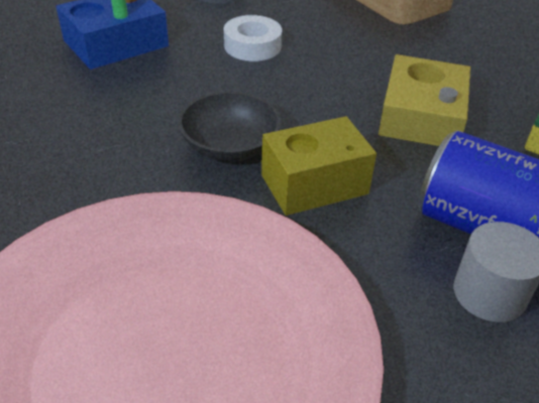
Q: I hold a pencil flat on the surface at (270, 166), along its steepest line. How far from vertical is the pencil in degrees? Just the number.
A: 0
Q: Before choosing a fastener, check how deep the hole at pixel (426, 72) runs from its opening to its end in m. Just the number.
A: 0.017
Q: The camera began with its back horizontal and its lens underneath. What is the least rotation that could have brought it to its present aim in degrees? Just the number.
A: 47
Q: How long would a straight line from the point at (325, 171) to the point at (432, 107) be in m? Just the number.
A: 0.132
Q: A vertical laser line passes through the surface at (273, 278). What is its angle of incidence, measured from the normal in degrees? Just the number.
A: 18
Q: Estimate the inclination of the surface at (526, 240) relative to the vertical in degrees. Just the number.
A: 90
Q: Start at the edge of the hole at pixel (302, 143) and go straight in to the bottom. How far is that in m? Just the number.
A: 0.007
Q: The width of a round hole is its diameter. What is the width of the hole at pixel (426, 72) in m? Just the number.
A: 0.035
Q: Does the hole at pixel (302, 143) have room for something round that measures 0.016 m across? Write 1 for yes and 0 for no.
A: 1
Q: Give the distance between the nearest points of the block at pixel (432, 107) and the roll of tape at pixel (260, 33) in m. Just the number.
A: 0.119
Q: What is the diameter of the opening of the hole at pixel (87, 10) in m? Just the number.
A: 0.033
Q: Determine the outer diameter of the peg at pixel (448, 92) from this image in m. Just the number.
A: 0.015
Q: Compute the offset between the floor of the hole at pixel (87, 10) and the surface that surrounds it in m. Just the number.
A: 0.005
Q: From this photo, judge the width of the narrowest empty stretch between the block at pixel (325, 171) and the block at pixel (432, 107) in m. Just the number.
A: 0.047
